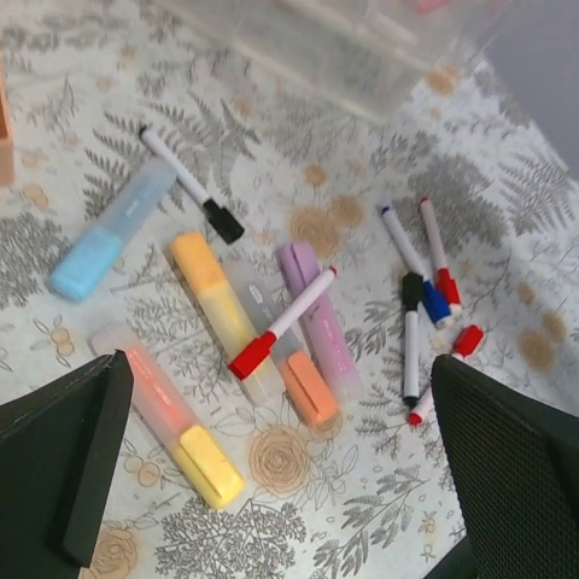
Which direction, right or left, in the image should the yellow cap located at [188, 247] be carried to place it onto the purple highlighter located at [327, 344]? Right.
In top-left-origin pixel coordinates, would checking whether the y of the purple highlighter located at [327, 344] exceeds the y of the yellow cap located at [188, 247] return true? Yes.
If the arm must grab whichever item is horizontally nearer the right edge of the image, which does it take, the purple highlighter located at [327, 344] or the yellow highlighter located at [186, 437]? The purple highlighter.
